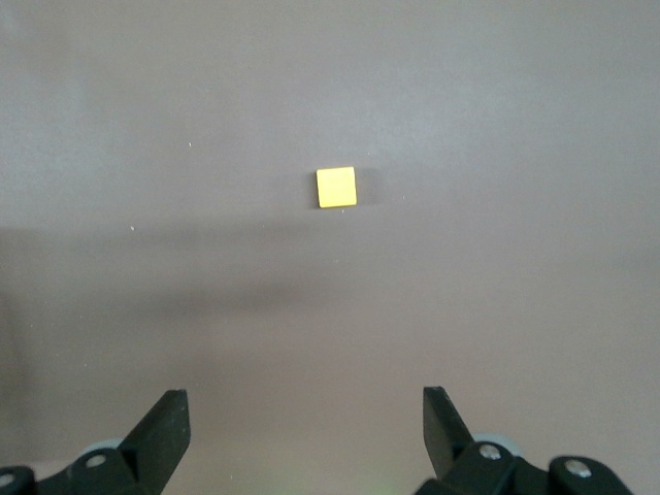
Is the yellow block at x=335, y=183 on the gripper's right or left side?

Right.

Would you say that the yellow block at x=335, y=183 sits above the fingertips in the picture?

Yes.

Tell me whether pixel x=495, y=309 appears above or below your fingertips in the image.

Above.

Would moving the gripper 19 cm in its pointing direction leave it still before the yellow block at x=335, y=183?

yes

